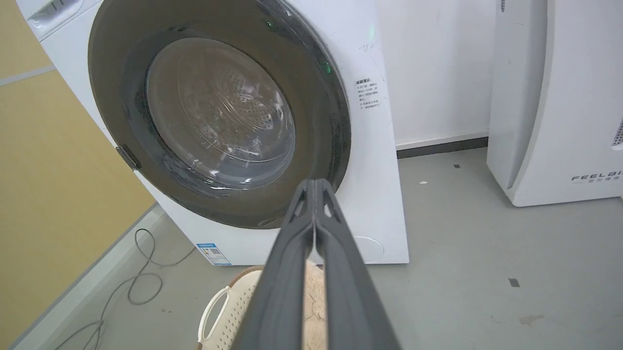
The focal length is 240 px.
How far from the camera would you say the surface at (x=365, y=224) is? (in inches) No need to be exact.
I'd estimate 21 inches.
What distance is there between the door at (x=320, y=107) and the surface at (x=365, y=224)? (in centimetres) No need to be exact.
Best guess: 30 centimetres.
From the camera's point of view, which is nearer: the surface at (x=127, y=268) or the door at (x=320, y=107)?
The door at (x=320, y=107) is closest.
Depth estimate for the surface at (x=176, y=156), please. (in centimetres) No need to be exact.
It's about 54 centimetres away.
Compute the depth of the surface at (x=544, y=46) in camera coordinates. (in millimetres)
I'd say 431 millimetres.
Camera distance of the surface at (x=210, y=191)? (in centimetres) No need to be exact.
I'd estimate 55 centimetres.
